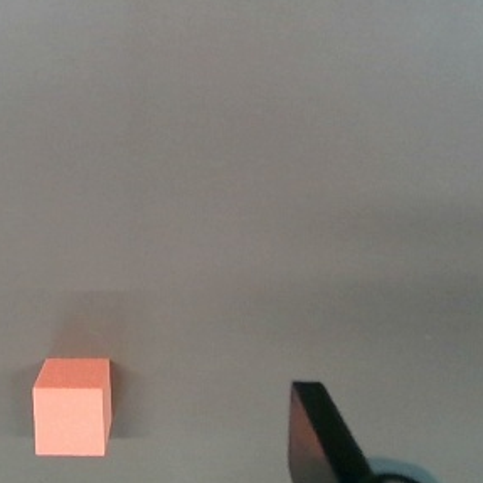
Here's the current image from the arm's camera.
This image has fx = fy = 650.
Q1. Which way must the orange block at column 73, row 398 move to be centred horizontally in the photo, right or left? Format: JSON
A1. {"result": "right"}

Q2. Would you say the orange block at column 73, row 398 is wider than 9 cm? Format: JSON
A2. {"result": false}

